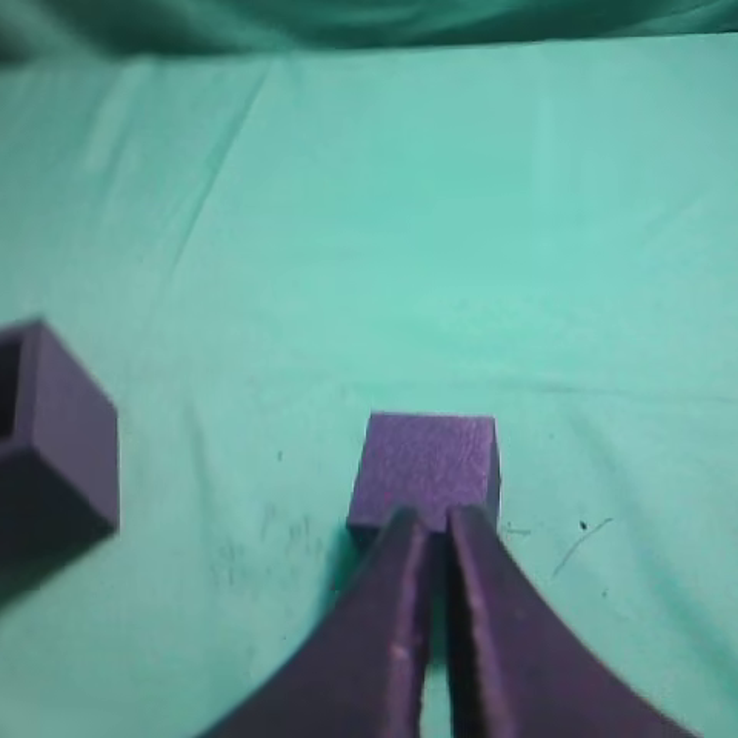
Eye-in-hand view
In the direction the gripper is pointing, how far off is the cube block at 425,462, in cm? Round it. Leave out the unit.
17
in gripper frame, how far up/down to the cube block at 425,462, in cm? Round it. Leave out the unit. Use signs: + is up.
-10
